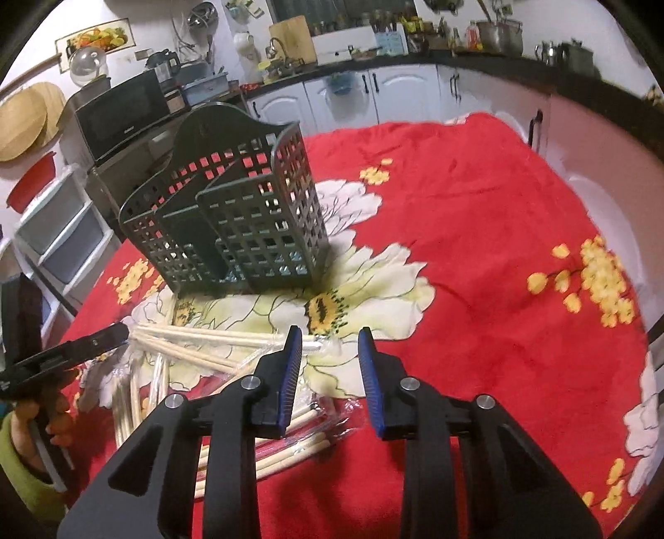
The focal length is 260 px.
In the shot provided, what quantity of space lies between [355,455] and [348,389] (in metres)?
0.043

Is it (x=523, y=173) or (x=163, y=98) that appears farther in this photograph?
(x=163, y=98)

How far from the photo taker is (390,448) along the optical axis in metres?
0.113

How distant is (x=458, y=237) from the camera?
7.74 inches

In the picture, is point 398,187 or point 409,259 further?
point 398,187

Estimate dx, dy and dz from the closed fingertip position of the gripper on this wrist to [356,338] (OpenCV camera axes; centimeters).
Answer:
(1.7, 0.8, 3.7)

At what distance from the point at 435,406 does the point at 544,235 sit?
0.203 metres

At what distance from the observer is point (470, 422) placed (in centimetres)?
6.2

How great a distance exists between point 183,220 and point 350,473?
0.204 m

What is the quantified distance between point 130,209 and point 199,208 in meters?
0.111

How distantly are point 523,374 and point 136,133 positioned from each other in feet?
4.075

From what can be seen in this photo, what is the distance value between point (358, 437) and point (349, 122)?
5.533ft

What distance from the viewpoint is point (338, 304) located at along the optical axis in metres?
0.187

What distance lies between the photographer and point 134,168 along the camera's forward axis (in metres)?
1.050

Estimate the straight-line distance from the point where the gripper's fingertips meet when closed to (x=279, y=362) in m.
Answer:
0.042

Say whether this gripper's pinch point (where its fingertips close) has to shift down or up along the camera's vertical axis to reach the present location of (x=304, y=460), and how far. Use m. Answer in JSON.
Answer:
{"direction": "down", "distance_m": 0.073}

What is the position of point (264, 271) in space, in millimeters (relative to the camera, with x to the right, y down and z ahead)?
(-53, 0, 202)

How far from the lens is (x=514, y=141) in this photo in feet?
0.974

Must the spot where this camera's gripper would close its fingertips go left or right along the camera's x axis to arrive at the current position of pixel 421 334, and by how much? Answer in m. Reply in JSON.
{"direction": "right", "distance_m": 0.058}

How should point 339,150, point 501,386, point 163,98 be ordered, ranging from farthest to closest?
1. point 163,98
2. point 339,150
3. point 501,386

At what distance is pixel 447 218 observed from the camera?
0.218 metres

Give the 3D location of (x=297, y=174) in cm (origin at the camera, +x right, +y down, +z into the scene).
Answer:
(-2.2, -6.9, 16.9)

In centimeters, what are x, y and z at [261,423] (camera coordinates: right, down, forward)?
(-2.0, 4.5, 6.4)

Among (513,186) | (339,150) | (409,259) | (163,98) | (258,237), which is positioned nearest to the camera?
(258,237)

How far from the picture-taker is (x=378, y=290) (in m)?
0.185

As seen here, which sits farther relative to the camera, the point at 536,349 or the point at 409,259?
the point at 409,259

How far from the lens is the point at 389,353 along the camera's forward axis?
15.2 centimetres
